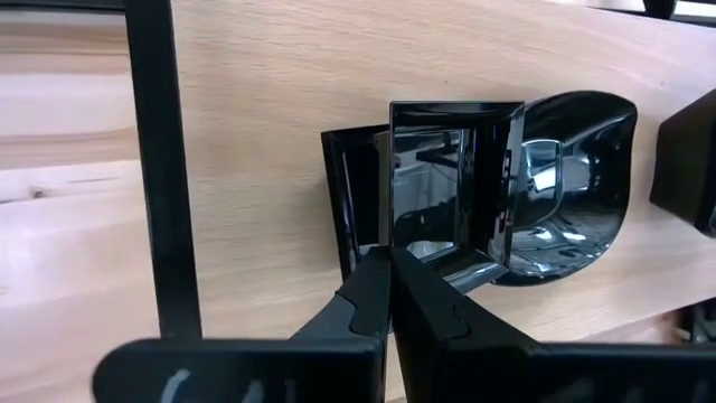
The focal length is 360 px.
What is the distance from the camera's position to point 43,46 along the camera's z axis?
22.5cm

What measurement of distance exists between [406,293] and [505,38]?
14.8 centimetres

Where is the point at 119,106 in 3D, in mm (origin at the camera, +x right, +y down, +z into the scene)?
(-163, -66, 243)

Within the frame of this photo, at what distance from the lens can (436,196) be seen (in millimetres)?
139

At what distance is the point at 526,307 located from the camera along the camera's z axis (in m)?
0.205

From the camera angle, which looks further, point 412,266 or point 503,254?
point 503,254

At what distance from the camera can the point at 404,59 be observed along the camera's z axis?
0.151 m

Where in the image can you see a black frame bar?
[158, 168]

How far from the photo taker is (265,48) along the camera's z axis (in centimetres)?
13.0

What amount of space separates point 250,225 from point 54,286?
19.9 cm

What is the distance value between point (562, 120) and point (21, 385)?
0.365m

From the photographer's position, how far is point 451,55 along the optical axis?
16.0 centimetres

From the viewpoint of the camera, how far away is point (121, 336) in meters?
0.260

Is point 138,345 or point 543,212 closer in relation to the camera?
point 138,345

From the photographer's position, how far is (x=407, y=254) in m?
0.100

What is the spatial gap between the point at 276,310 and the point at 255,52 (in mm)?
99

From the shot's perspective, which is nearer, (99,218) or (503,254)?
(503,254)

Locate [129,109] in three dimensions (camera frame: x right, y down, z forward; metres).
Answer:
(-0.158, -0.065, 0.246)
